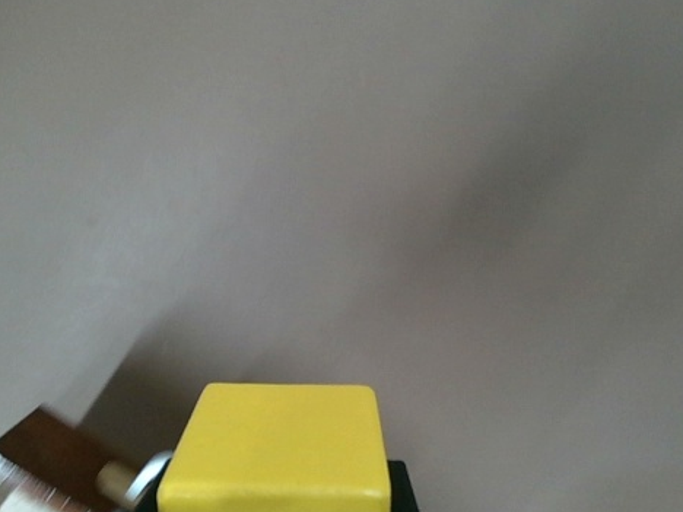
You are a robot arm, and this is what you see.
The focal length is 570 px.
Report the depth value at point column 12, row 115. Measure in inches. About 17.8 in.
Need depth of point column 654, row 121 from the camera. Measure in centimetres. About 48.6 cm.
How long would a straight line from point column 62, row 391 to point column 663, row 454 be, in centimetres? About 55.7 cm.
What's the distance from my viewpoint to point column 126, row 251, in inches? About 18.6 in.
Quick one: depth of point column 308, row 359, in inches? About 19.4 in.
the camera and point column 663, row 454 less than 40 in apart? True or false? True.
